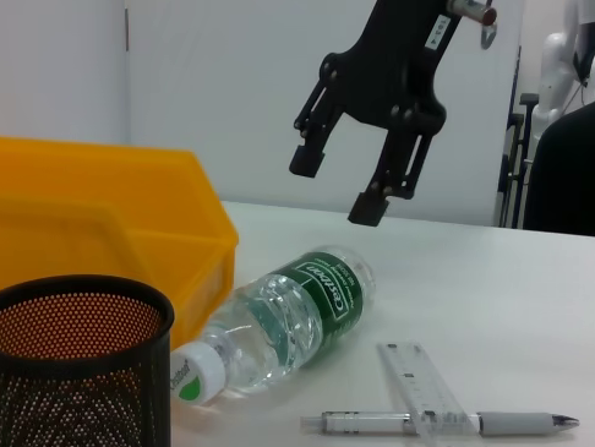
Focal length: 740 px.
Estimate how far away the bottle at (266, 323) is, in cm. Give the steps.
Physical size ≈ 5.6 cm
Edge pixels: (243, 288), (295, 368)
Size in the image = √((295 - 243)² + (368 - 288)²) = 95 px
Distance = focal length × physical size / size in the image = 740 × 5.6 / 95 = 43.6 cm
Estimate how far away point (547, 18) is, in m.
2.318
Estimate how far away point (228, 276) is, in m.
0.512
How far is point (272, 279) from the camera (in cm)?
45.4
